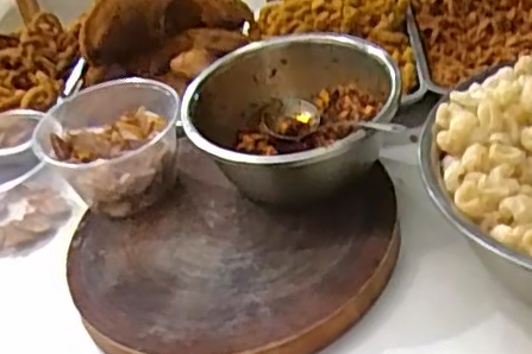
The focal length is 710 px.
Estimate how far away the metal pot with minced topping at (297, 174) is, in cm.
86.8
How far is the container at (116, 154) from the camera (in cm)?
87.6
